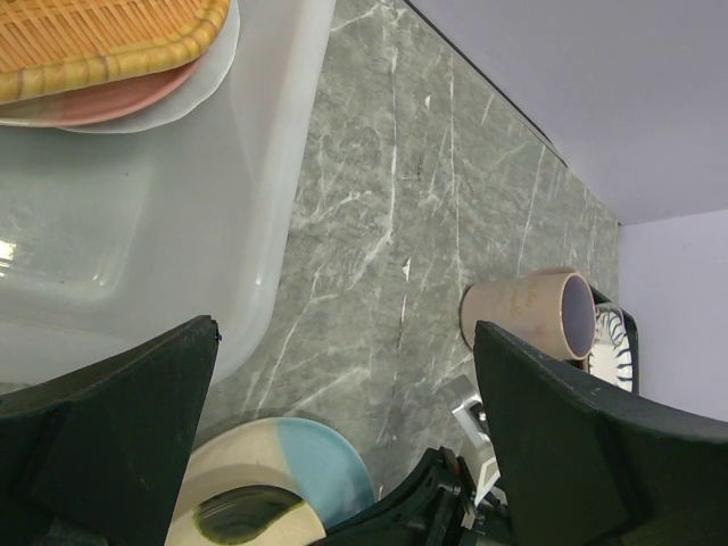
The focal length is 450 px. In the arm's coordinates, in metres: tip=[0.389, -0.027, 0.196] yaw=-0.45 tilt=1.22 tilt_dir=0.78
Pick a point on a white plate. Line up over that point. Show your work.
White plate: at (222, 57)
Where the gripper would land: (258, 336)
Gap right in the picture ≈ -0.004 m
Gap up in the picture ≈ 0.166 m
Picture right, in the arm's axes = (cos(yaw), sin(yaw)) = (cos(-0.45), sin(-0.45)) = (0.900, -0.435)
Picture up, in the arm's axes = (-sin(yaw), cos(yaw)) = (0.435, 0.900)
Move = gap right · picture right + gap up · picture up = -0.004 · (0.900, -0.435) + 0.166 · (0.435, 0.900) = (0.069, 0.151) m
Target = tip + move = (0.389, -0.027) + (0.069, 0.151) = (0.458, 0.124) m
Distance to move = √(0.069² + 0.151²) = 0.166 m
Lined up before moving (within 0.02 m)? 0.166 ≥ 0.02, so no
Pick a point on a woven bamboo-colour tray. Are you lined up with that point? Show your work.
Woven bamboo-colour tray: at (91, 34)
Where the gripper would land: (258, 336)
Gap right in the picture ≈ -0.072 m
Gap up in the picture ≈ 0.132 m
Picture right, in the arm's axes = (cos(yaw), sin(yaw)) = (cos(-0.45), sin(-0.45)) = (0.900, -0.435)
Picture up, in the arm's axes = (-sin(yaw), cos(yaw)) = (0.435, 0.900)
Move = gap right · picture right + gap up · picture up = -0.072 · (0.900, -0.435) + 0.132 · (0.435, 0.900) = (-0.007, 0.150) m
Target = tip + move = (0.389, -0.027) + (-0.007, 0.150) = (0.382, 0.123) m
Distance to move = √((-0.007)² + 0.150²) = 0.150 m
Lined up (within 0.02 m)? 0.150 ≥ 0.02, so no
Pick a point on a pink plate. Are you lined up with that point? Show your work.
Pink plate: at (102, 105)
Where the gripper would land: (258, 336)
Gap right in the picture ≈ -0.063 m
Gap up in the picture ≈ 0.106 m
Picture right, in the arm's axes = (cos(yaw), sin(yaw)) = (cos(-0.45), sin(-0.45)) = (0.900, -0.435)
Picture up, in the arm's axes = (-sin(yaw), cos(yaw)) = (0.435, 0.900)
Move = gap right · picture right + gap up · picture up = -0.063 · (0.900, -0.435) + 0.106 · (0.435, 0.900) = (-0.011, 0.123) m
Target = tip + move = (0.389, -0.027) + (-0.011, 0.123) = (0.378, 0.096) m
Distance to move = √((-0.011)² + 0.123²) = 0.123 m
Lined up (within 0.02 m)? 0.123 ≥ 0.02, so no
